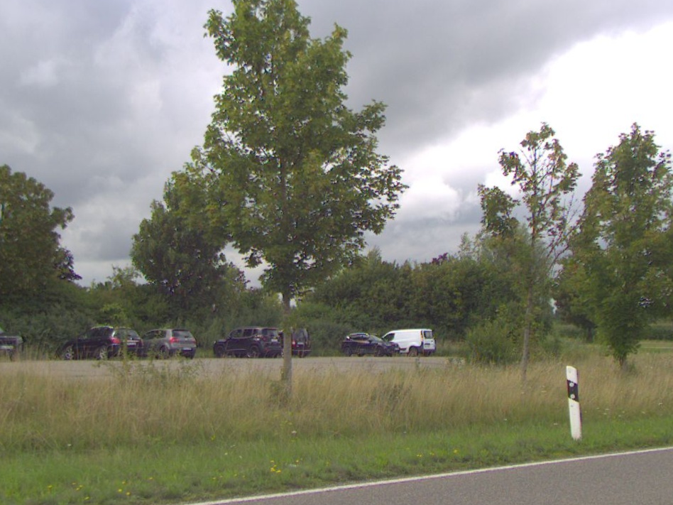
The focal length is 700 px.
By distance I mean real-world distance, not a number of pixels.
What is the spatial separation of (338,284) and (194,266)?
16.6 metres

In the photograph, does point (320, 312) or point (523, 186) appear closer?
point (523, 186)

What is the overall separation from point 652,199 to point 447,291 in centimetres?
3470

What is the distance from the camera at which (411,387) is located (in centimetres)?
1349

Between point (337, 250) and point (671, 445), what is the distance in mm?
6442

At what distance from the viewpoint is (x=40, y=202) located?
1436 inches

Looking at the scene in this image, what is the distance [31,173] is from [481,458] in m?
35.3

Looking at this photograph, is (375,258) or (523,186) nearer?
(523,186)

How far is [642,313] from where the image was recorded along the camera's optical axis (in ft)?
73.7

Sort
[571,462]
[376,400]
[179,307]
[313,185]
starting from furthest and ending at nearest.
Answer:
[179,307] → [376,400] → [313,185] → [571,462]

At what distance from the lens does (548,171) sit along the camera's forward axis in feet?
61.2

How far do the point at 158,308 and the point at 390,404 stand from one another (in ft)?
113

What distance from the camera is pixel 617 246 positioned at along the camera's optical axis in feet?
72.8

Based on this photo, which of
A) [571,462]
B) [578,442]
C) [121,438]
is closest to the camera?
[571,462]

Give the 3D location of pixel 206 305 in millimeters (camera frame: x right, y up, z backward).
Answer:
(-8693, -3382, -45808)

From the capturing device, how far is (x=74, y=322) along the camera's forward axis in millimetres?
33807

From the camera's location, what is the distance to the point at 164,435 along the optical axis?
894 centimetres

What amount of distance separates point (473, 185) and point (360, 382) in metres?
7.54

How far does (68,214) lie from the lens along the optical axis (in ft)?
121

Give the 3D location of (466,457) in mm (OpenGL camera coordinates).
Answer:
(1457, -2227, -7967)

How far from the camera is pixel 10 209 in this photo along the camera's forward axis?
1319 inches

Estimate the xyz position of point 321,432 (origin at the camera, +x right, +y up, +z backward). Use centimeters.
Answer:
(-22, -252, -1004)
